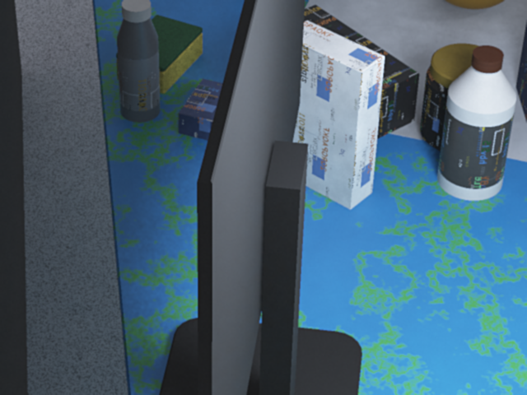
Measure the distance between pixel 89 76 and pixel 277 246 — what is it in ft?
5.58

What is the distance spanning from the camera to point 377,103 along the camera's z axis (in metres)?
1.40

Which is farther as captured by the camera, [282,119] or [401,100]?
[401,100]

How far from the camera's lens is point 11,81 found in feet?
7.38

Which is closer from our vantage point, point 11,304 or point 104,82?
point 104,82

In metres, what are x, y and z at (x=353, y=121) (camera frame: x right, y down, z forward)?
(0.087, -0.073, 1.384)

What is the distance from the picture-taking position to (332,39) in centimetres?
138.5

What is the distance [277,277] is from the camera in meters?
1.09

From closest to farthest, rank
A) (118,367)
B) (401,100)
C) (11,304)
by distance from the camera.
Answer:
(401,100)
(11,304)
(118,367)

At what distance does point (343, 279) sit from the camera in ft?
4.50

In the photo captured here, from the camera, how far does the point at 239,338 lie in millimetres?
957

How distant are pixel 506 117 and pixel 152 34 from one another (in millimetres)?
376

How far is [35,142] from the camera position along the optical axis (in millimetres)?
2550

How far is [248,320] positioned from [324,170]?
1.490 feet

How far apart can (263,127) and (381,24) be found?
2.502 feet

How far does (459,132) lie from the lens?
142.3cm

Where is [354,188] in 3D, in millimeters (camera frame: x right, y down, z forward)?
(91, -9, 1437)
